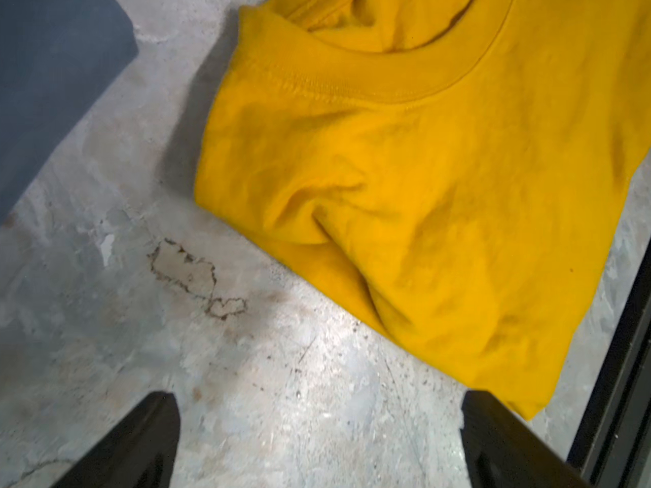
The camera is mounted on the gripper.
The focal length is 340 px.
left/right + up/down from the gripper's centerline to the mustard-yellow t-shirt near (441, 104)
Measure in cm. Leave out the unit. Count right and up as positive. [+5.6, +5.8]
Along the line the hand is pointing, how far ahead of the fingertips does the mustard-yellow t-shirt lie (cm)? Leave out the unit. 10.0
